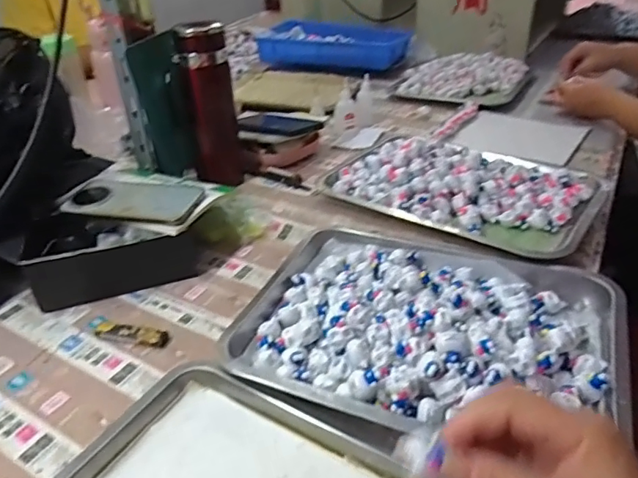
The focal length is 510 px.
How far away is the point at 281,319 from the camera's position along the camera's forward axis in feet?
1.735

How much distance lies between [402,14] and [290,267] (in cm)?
103.6

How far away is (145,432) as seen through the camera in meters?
0.443

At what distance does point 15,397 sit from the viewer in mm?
492

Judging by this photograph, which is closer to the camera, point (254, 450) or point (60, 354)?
point (254, 450)

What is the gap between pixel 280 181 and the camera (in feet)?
2.574

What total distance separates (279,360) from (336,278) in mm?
143

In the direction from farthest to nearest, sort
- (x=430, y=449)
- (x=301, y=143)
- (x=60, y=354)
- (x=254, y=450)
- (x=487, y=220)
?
(x=301, y=143)
(x=487, y=220)
(x=60, y=354)
(x=254, y=450)
(x=430, y=449)

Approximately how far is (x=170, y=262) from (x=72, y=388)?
183 mm

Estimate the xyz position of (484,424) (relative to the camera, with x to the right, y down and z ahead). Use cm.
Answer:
(9.0, 10.1, 27.8)

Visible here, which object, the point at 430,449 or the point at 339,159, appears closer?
the point at 430,449

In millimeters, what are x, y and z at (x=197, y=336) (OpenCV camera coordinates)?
(-130, 105, 549)

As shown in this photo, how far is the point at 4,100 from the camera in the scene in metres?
0.654

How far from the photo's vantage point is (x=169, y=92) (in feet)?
2.385

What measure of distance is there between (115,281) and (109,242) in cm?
6.9

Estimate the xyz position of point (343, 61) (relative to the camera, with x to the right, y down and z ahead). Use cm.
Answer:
(6.0, -43.2, 124.6)

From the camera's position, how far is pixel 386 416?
406 mm

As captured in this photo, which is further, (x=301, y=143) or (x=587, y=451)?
(x=301, y=143)

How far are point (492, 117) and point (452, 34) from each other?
0.441 meters

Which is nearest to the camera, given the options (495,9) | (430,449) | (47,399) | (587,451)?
(587,451)

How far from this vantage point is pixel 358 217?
2.240 ft

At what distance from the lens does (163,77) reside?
709 millimetres

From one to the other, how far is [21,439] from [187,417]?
5.81 inches
